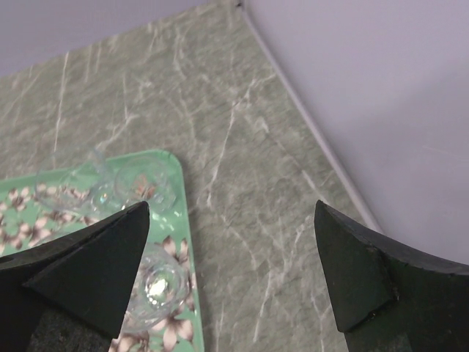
Q1. In order to align with the mint-green blossom-printed tray seen at column 26, row 223, should the arm translate left or right?
A1. left

Q2. if the hand moves 9.8 cm straight ahead, does it still fall short of the mint-green blossom-printed tray seen at column 26, row 223
Yes or no?
A2. yes

